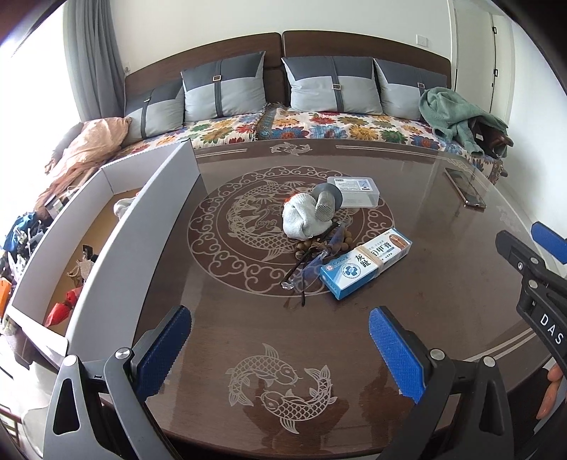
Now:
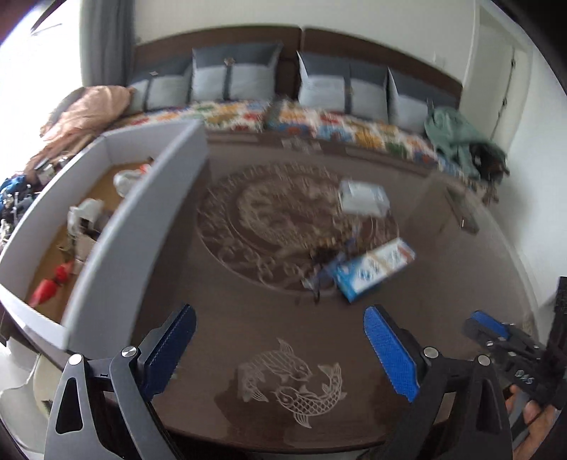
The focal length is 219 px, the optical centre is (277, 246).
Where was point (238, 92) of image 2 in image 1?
[231, 106]
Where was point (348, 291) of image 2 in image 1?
[334, 289]
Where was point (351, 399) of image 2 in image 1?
[341, 404]
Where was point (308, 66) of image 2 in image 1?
[293, 70]
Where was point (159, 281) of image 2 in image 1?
[155, 296]
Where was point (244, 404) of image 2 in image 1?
[232, 409]
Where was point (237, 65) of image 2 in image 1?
[225, 80]
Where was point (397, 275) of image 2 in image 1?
[390, 267]
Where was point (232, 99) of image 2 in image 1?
[226, 114]
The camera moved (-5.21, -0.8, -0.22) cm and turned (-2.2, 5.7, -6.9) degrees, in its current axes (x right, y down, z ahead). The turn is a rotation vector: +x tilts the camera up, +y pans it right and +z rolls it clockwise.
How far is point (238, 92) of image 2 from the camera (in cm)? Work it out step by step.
Same point in image 1: (231, 106)
Lens distortion: too large to triangulate
Depth by eye ≈ 107.2 cm
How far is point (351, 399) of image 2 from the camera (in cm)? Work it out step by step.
Same point in image 1: (341, 404)
Lens distortion: too large to triangulate
Depth by eye ≈ 18.7 cm
